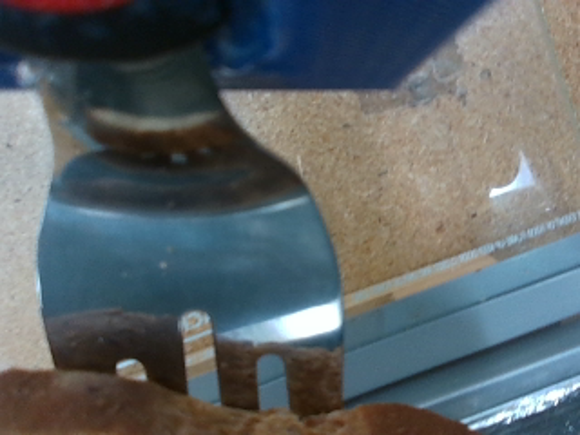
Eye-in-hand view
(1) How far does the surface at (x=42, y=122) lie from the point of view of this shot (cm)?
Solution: It's about 21.8 cm away.
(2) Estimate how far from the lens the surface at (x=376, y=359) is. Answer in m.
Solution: I'd estimate 0.170 m.
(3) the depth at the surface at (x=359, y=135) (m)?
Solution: Roughly 0.226 m.
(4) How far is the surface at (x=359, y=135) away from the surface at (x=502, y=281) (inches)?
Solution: approx 3.3 in
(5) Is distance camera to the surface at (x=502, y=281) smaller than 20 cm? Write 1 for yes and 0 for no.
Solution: 1
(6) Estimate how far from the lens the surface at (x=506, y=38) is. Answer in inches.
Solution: The camera is 8.7 in from the surface at (x=506, y=38).
